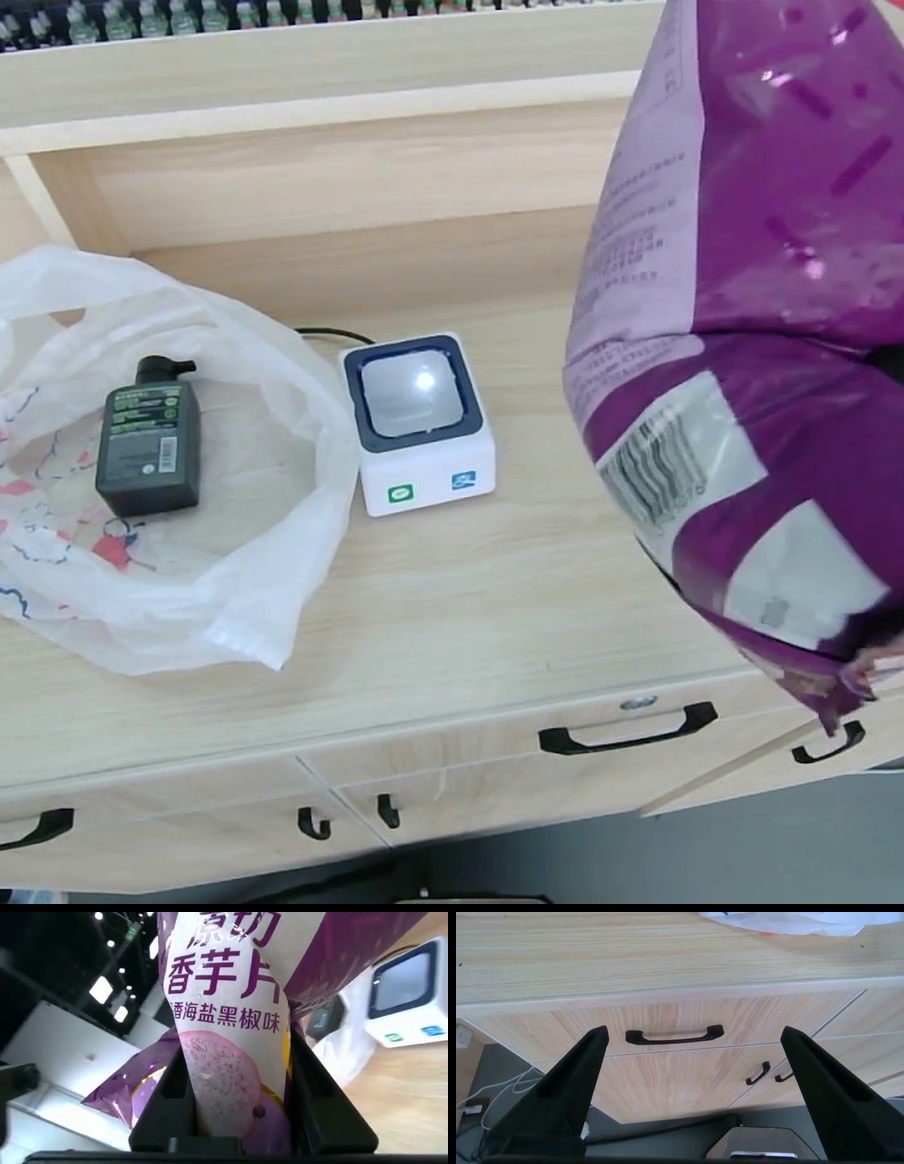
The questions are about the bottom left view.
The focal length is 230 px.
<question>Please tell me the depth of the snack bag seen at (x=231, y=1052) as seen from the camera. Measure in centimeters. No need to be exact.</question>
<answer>Approximately 8 centimeters.</answer>
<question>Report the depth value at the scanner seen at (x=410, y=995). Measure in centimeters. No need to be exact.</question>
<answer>Its depth is about 27 centimeters.</answer>
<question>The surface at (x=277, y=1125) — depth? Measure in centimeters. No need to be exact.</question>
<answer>It's about 8 centimeters away.</answer>
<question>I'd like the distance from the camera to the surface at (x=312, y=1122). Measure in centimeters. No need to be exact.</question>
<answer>The surface at (x=312, y=1122) sits about 7 centimeters away.</answer>
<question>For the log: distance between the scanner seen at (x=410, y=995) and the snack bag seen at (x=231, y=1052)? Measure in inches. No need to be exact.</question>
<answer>I get 12 inches.</answer>
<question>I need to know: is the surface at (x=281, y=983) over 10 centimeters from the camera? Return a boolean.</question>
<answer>false</answer>
